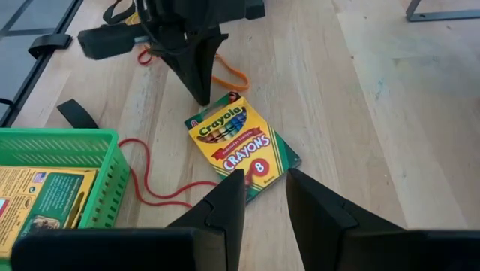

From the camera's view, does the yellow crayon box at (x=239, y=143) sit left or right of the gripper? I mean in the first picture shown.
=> left
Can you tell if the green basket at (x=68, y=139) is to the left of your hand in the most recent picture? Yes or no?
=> yes
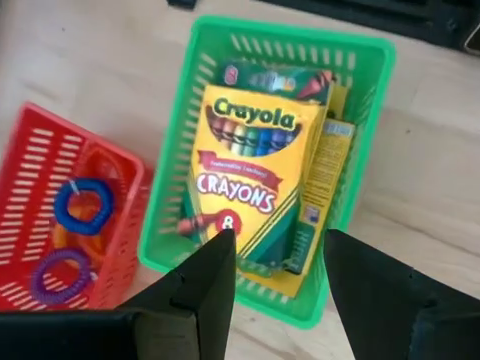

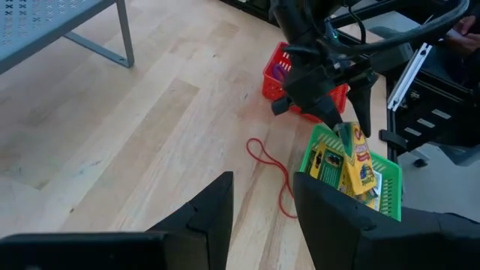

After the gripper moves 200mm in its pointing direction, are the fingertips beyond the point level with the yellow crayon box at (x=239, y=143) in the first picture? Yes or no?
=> yes
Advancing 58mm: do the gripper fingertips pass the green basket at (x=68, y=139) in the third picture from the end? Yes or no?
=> no
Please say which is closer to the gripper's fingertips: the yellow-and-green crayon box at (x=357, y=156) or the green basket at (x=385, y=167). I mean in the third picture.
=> yellow-and-green crayon box
